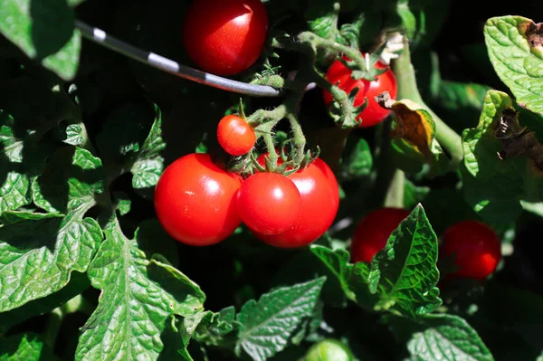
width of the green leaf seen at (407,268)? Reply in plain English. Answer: Best guess: 0.025 m.
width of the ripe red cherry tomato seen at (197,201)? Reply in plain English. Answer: Best guess: 0.031 m.
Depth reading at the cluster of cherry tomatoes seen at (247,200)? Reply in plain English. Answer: That's 0.318 m.
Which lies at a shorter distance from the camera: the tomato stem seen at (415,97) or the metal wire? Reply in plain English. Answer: The metal wire, by the look of it.
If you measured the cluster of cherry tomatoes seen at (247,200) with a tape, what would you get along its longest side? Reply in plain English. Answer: Looks like 0.063 m.
